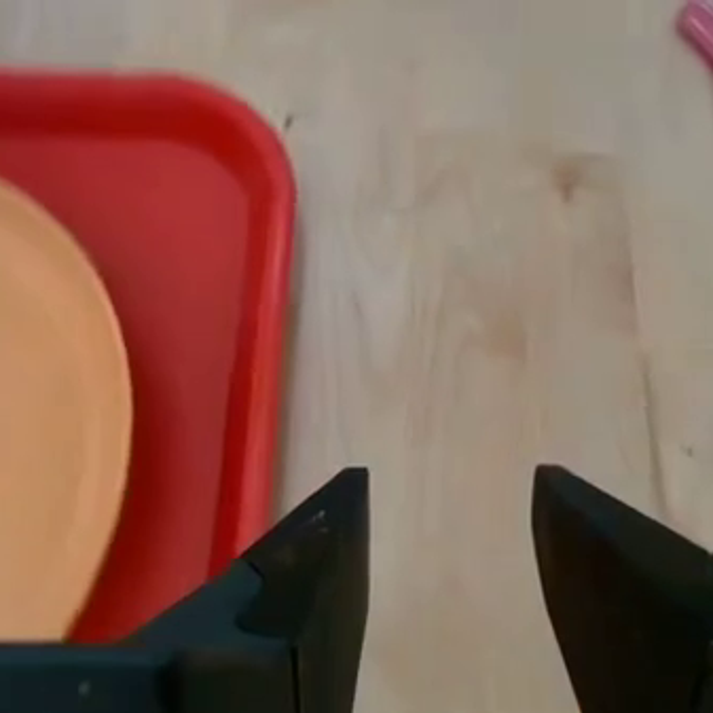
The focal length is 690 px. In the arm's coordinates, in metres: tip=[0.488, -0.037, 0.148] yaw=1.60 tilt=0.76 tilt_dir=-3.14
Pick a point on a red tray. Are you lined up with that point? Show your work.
Red tray: at (144, 157)
Spot straight below the gripper: (409, 606)
Error right in the picture ≈ -0.116 m
Error up in the picture ≈ 0.189 m
Picture right, in the arm's axes = (cos(yaw), sin(yaw)) = (cos(1.60), sin(1.60)) = (-0.029, 1.000)
Picture up, in the arm's axes = (-sin(yaw), cos(yaw)) = (-1.000, -0.029)
Move = error right × picture right + error up × picture up = -0.116 × (-0.029, 1.000) + 0.189 × (-1.000, -0.029) = (-0.186, -0.121) m
Goal = tip + move = (0.488, -0.037) + (-0.186, -0.121) = (0.302, -0.158) m
Distance to move = √((-0.186)² + (-0.121)²) = 0.222 m
Lined up (within 0.02 m)? 0.222 ≥ 0.02, so no
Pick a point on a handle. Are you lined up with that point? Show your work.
Handle: at (705, 34)
Spot straight below the gripper: (409, 606)
Error right in the picture ≈ 0.143 m
Error up in the picture ≈ 0.255 m
Picture right, in the arm's axes = (cos(yaw), sin(yaw)) = (cos(1.60), sin(1.60)) = (-0.029, 1.000)
Picture up, in the arm's axes = (-sin(yaw), cos(yaw)) = (-1.000, -0.029)
Move = error right × picture right + error up × picture up = 0.143 × (-0.029, 1.000) + 0.255 × (-1.000, -0.029) = (-0.259, 0.136) m
Goal = tip + move = (0.488, -0.037) + (-0.259, 0.136) = (0.229, 0.099) m
Distance to move = √((-0.259)² + 0.136²) = 0.293 m
Lined up (within 0.02 m)? 0.293 ≥ 0.02, so no
